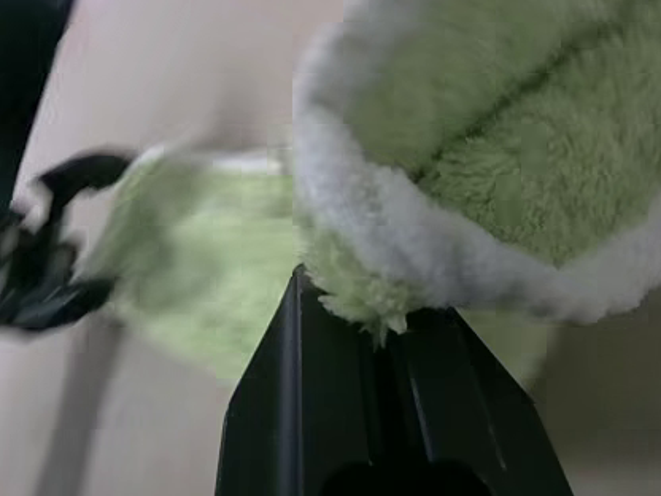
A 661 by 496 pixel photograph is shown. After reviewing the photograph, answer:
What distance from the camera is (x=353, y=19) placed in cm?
7.3

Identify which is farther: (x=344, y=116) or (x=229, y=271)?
(x=229, y=271)

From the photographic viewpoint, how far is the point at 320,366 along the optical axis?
64mm

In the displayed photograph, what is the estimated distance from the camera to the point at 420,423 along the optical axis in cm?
6.3

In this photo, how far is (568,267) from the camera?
0.078m

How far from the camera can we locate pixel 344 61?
0.073 m

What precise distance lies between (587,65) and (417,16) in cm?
2.9

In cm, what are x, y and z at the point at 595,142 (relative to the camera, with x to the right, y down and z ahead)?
(3.7, -1.5, 8.8)

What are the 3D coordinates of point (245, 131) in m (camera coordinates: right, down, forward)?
(-0.050, -0.069, 0.366)

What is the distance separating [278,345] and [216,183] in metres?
0.253

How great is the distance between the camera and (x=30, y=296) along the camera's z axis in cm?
33.3

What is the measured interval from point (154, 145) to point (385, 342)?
40.3cm

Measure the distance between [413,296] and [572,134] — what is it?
0.038m

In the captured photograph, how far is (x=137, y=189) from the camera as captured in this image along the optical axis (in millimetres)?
338

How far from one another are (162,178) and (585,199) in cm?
27.7

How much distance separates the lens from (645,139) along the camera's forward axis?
0.090 metres

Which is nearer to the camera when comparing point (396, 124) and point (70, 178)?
point (396, 124)

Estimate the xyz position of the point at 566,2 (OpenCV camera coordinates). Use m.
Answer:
(0.031, -0.033, 0.083)

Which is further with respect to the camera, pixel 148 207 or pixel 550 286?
pixel 148 207

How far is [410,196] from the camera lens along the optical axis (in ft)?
0.220
